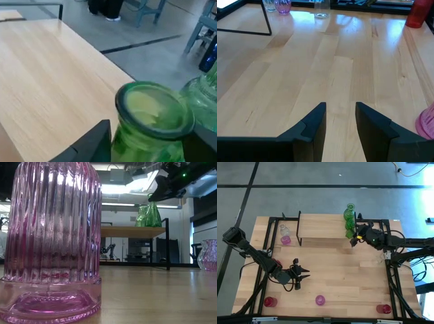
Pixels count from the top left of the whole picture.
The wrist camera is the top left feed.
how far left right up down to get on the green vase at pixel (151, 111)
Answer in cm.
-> right 0.2 centimeters / up 1.5 centimeters
